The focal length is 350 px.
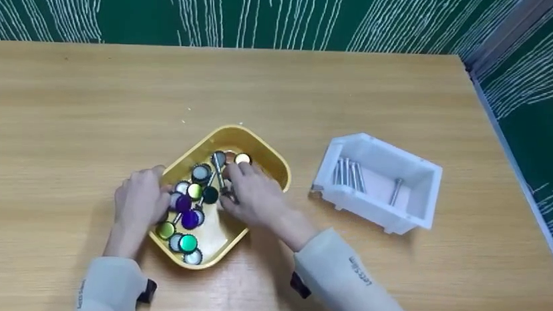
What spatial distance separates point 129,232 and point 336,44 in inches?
25.00

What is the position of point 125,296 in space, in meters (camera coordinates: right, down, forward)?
(-0.187, 0.176, 0.419)

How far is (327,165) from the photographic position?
2.140 feet

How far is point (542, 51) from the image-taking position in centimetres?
79.8

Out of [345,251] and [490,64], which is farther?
[490,64]

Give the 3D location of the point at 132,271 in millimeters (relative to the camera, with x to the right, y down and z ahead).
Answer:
(-185, 149, 436)

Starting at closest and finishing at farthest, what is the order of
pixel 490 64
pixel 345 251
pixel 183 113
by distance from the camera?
pixel 345 251 < pixel 183 113 < pixel 490 64

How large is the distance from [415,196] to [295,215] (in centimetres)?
29.7

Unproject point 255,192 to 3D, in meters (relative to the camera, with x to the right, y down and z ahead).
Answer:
(-0.032, 0.053, 0.518)

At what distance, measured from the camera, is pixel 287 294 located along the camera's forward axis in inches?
22.33

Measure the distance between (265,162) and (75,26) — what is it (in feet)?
1.65

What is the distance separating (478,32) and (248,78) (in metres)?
0.53

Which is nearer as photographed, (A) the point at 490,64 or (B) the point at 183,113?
(B) the point at 183,113

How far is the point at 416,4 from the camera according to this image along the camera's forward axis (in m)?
0.77

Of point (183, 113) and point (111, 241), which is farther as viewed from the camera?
point (183, 113)

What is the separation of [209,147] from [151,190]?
0.15m

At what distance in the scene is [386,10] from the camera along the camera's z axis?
76.4cm

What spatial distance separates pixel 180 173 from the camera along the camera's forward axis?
0.60 metres

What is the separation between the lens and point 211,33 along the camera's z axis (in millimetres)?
761

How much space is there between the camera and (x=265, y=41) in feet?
2.63

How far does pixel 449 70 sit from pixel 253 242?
0.62 m

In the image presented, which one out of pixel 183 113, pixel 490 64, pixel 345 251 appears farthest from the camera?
pixel 490 64

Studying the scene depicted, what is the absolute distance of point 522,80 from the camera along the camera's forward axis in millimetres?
839
